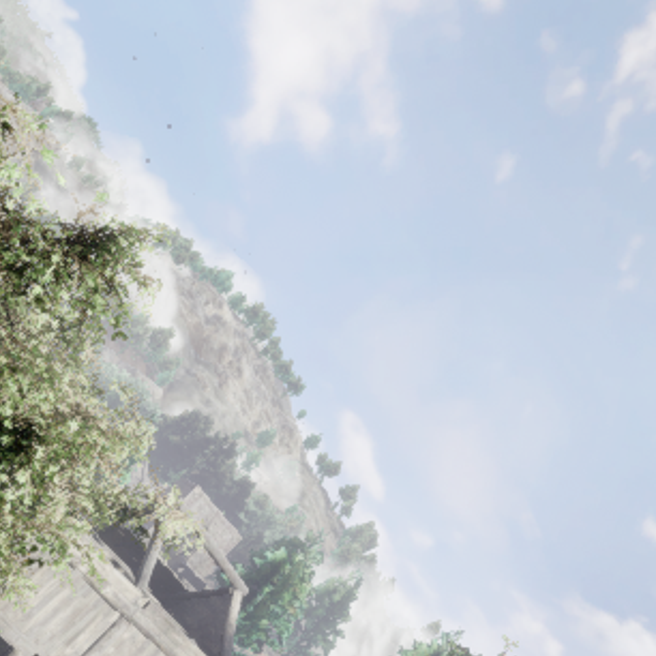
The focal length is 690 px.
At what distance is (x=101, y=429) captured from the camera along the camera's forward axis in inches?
467

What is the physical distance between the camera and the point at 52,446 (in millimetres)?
6098

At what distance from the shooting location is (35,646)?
2037cm

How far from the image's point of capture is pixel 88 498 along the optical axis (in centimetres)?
1251

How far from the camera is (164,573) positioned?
2998 centimetres

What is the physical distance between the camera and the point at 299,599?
35986 mm

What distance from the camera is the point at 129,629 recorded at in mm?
21824

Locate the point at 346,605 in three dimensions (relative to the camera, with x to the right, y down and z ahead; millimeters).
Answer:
(1887, 26000, 61730)

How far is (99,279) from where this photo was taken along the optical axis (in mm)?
5748

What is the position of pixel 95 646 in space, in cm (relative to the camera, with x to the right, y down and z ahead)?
(-704, 992, 2117)

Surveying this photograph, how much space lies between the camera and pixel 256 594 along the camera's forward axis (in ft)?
115

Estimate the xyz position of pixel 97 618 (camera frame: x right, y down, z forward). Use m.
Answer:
(-7.02, 9.12, 21.35)
